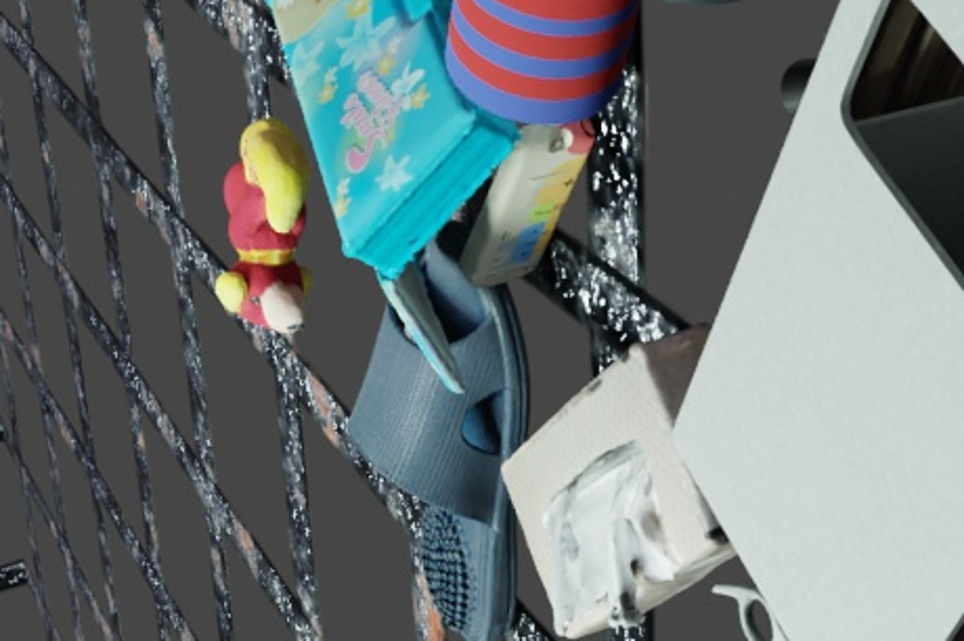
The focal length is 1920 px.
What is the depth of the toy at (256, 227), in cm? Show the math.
Endpoints: (275, 118), (258, 328)
Actual size: about 13.7 cm
Apparent size = sqrt((275 - 258)^2 + (328 - 118)^2) = 211 px
Depth = focal length * actual size / apparent size = 1920 * 13.7 / 211 = 124.7 cm
